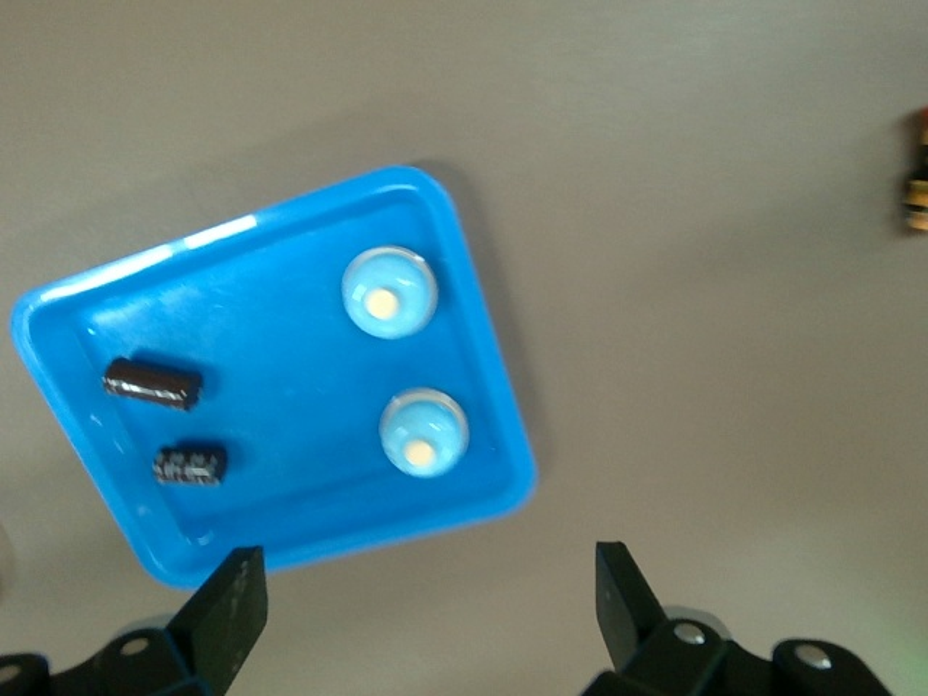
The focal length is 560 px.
Query: If the gripper moves 23 inches in the direction it points, is it still short of the bright blue tray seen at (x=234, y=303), or not?
Result: Nope
Query: Which way is the bright blue tray from the fingertips, left or right, and how far?
Result: Left 6.2 inches
Query: Before grasping, in my camera's picture, do I need to go up or down to point straight at the bright blue tray?
Result: Up
